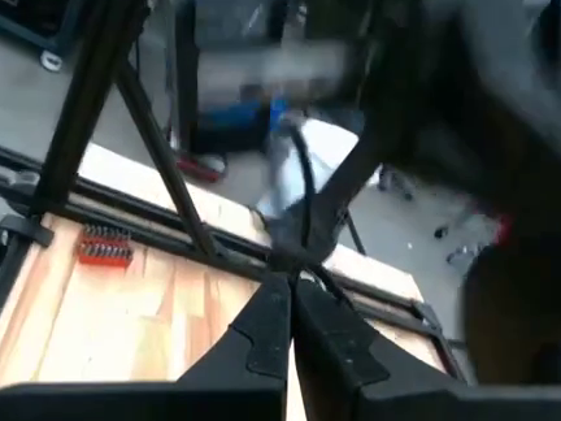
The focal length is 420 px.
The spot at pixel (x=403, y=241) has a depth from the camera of 314.7 centimetres.
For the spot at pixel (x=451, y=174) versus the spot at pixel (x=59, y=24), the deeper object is the spot at pixel (x=59, y=24).
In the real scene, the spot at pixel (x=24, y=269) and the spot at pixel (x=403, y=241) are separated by 295.0 centimetres, point to point.
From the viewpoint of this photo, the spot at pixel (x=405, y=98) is 12.4 centimetres away.
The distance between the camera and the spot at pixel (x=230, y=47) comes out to 11.9 centimetres.
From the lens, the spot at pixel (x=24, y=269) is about 44.8 centimetres away.
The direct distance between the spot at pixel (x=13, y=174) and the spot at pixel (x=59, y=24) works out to 199.9 centimetres.
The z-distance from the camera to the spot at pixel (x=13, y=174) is 52.1 centimetres.
